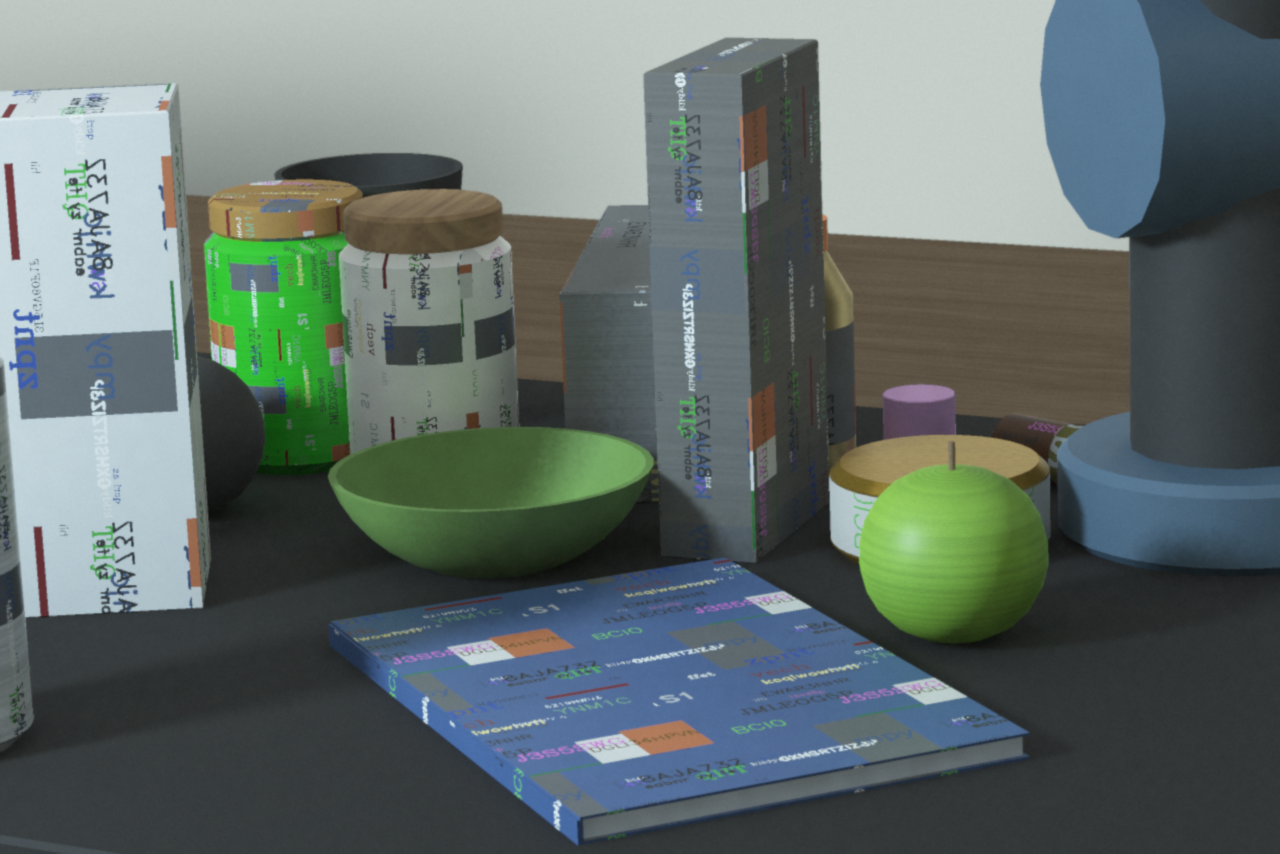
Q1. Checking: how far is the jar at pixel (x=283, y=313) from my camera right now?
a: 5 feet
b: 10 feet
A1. a

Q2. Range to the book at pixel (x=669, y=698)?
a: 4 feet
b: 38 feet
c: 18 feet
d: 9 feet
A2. a

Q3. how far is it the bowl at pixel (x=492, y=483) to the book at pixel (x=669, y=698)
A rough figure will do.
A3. 1 foot

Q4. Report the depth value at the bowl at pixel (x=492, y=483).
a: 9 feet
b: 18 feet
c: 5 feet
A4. c

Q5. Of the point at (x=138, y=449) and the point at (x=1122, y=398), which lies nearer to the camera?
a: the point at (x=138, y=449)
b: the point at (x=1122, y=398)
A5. a

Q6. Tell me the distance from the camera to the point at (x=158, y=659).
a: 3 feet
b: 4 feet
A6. b

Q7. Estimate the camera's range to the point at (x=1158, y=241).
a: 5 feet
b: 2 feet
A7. a

